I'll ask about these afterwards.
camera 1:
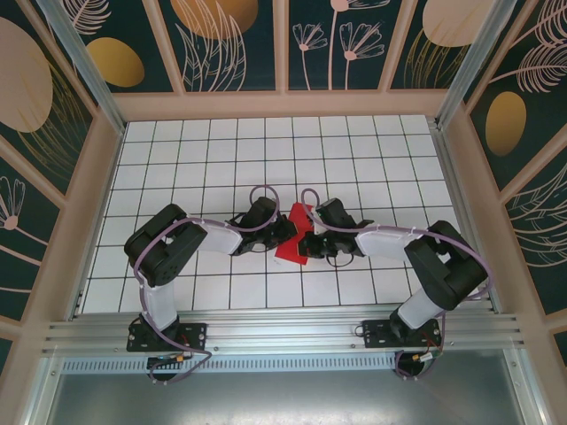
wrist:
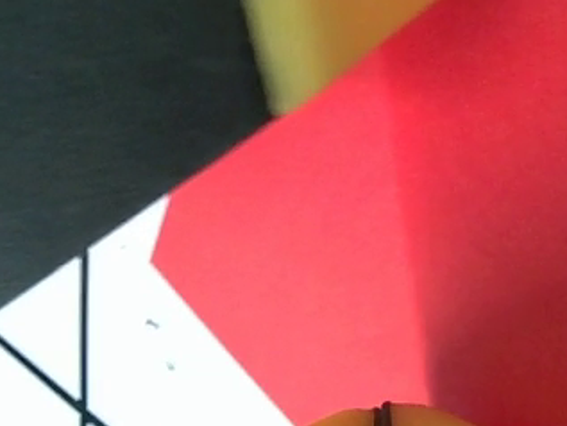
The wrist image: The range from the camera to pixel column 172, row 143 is 0.06 m.
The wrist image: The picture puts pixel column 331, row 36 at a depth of 0.06 m.
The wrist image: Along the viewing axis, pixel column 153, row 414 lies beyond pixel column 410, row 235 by 0.06 m.
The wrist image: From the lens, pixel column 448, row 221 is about 0.10 m away.
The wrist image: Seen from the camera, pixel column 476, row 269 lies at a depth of 0.10 m.
